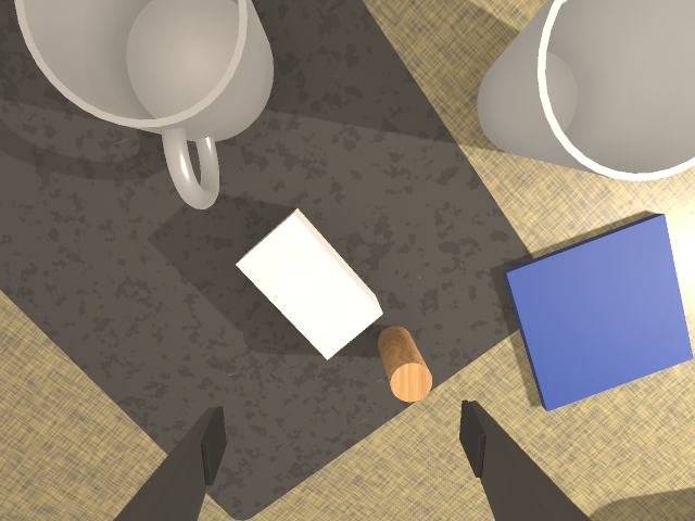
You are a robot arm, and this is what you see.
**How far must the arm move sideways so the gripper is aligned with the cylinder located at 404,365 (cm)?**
right 3.5cm

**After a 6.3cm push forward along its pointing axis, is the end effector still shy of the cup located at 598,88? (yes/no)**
yes

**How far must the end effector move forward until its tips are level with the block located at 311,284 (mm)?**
roughly 103mm

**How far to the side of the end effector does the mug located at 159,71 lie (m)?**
left 0.102m

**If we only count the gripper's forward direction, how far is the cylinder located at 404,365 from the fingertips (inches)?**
roughly 3.2in

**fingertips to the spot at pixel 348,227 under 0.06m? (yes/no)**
no

